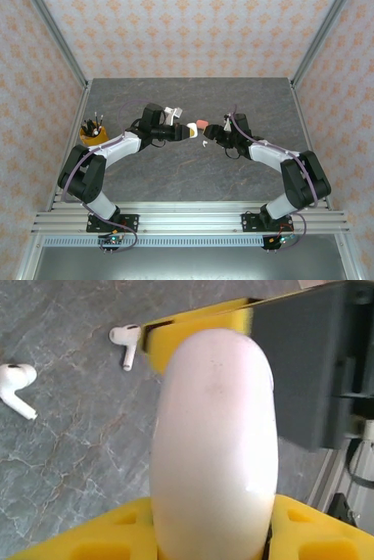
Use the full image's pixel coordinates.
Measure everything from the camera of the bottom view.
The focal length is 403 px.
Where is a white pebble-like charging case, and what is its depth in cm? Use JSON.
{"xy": [216, 433], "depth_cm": 6.1}
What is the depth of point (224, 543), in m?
0.063
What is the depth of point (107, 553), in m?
0.069
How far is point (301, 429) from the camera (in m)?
0.139
